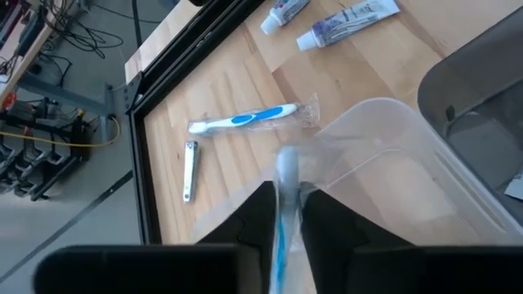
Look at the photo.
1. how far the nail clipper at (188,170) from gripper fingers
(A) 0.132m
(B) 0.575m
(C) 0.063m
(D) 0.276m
D
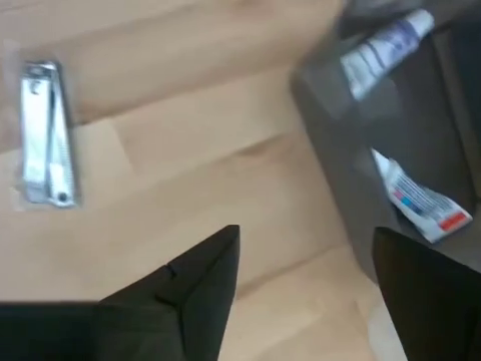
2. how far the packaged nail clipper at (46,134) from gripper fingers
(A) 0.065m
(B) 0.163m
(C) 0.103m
B
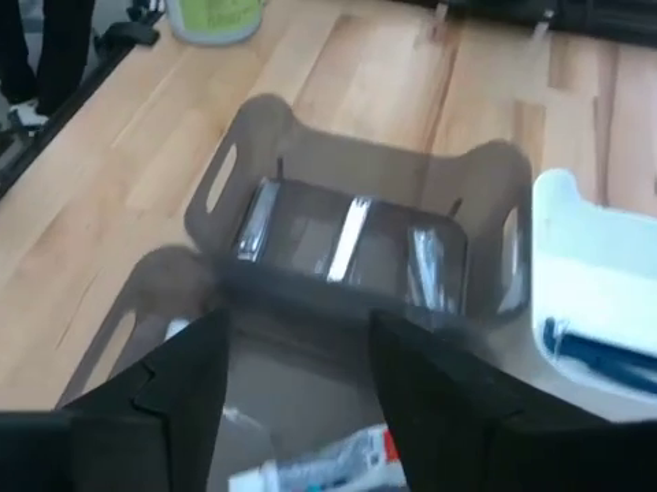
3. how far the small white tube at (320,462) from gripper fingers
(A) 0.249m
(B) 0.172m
B
